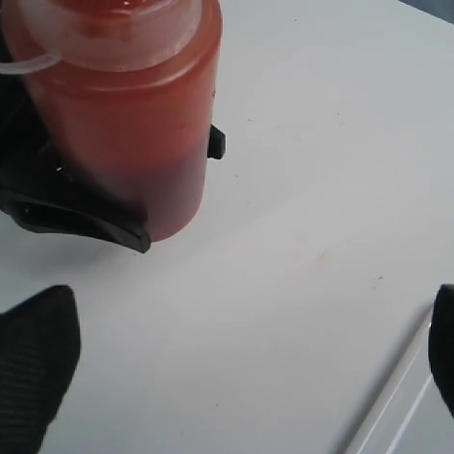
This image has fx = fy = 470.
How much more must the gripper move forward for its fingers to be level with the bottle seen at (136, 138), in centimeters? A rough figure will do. 6
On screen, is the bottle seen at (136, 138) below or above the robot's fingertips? above
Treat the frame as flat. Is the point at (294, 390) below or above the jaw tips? below
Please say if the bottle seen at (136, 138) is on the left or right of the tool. left
